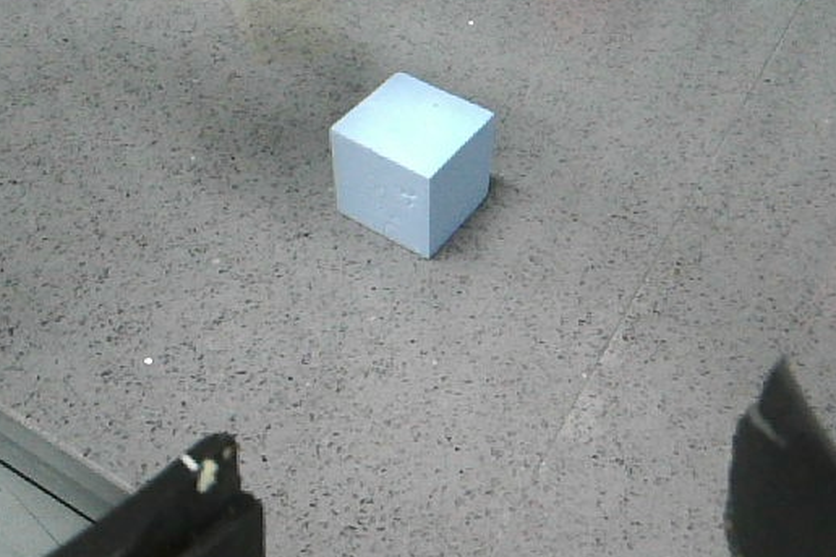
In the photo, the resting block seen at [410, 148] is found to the left of the gripper.
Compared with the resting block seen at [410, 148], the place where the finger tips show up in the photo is lower.
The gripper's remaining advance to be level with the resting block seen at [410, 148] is 280 millimeters.
